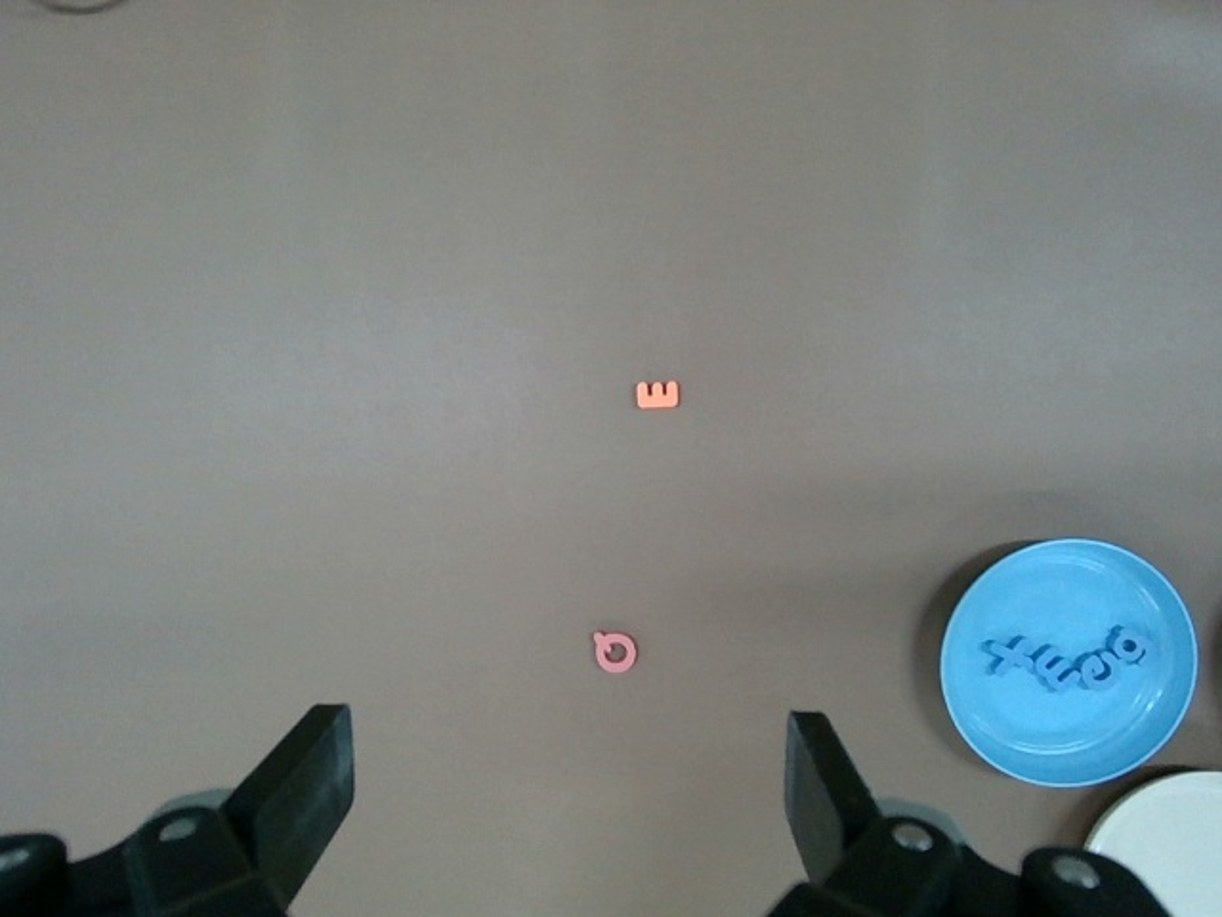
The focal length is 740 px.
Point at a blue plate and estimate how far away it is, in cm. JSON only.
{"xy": [997, 721], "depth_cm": 59.8}
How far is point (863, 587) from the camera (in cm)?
60.1
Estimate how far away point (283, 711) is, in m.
0.622
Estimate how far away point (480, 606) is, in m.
0.611
